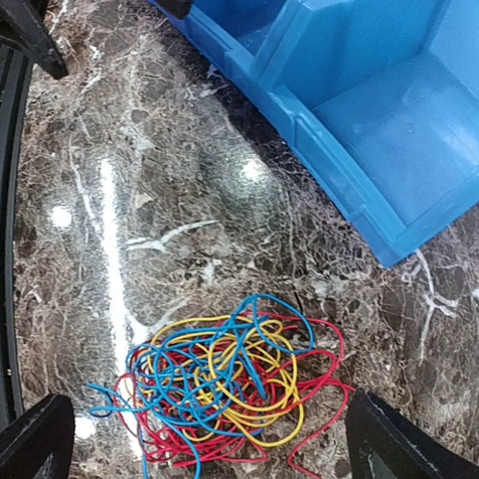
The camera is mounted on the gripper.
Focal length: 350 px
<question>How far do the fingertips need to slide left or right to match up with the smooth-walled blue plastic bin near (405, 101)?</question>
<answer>right 178 millimeters</answer>
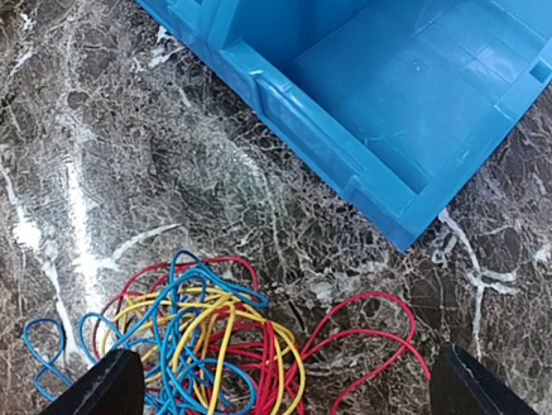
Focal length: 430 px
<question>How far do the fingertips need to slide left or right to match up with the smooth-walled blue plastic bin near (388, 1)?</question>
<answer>right 78 millimeters</answer>
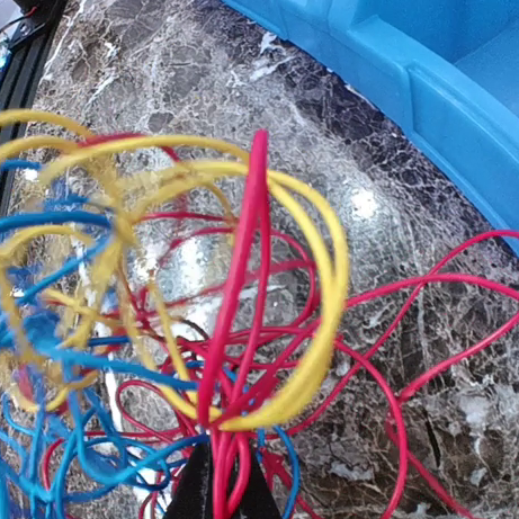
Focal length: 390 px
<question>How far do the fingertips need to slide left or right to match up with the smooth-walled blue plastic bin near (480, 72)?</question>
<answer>right 125 millimeters</answer>
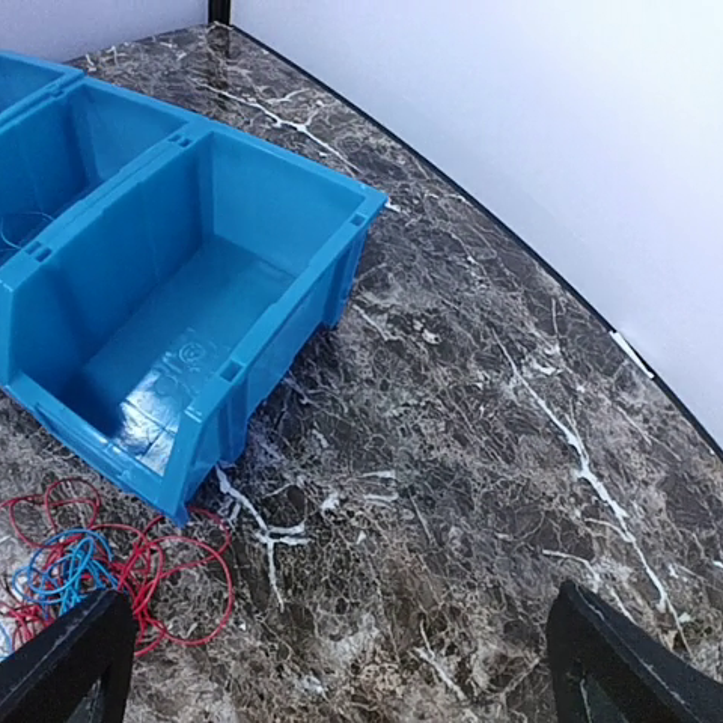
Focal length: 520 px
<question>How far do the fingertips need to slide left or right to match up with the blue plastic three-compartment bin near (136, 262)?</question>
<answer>left 146 millimeters</answer>
